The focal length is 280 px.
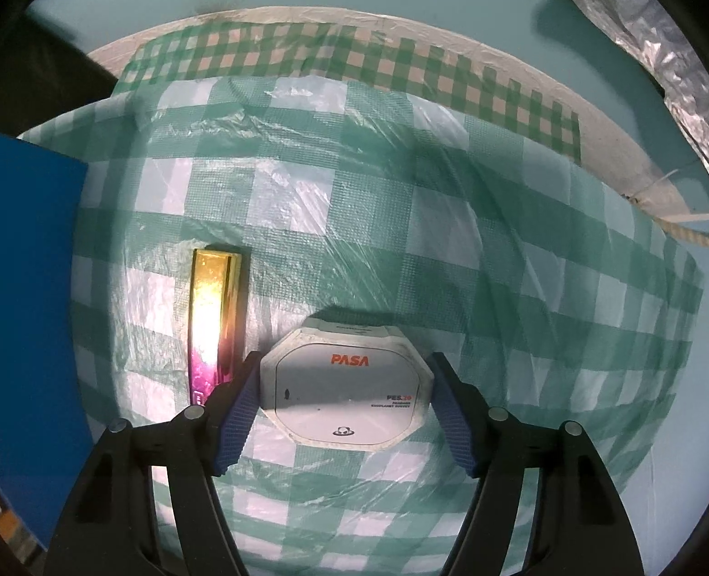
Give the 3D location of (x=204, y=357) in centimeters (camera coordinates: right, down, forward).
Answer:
(-6.6, 3.1, 10.8)

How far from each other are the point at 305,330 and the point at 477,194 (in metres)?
0.095

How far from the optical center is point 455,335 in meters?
0.121

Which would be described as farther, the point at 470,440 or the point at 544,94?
the point at 544,94

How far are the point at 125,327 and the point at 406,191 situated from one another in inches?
6.34

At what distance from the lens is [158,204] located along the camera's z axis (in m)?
0.111

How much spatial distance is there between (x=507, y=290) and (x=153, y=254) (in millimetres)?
173

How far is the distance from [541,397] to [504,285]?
7.4cm

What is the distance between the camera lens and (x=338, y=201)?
114 mm

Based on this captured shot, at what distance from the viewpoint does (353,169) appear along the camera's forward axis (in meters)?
0.113

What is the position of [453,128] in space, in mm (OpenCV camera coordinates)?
(47, -75, 111)

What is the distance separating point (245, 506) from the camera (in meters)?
0.128

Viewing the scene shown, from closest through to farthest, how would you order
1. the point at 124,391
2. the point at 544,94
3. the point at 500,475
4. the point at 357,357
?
1. the point at 500,475
2. the point at 357,357
3. the point at 124,391
4. the point at 544,94

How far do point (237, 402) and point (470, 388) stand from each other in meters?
0.079

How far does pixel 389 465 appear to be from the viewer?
12.7cm

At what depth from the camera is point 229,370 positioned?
0.113m

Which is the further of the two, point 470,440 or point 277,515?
point 277,515

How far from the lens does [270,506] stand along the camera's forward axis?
0.128m

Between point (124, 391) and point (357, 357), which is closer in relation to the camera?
point (357, 357)

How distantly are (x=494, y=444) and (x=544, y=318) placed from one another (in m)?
0.088

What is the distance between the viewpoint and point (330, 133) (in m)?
0.110

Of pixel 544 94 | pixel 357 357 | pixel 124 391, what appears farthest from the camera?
pixel 544 94

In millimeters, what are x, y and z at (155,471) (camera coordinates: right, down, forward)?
(-135, 127, 125)
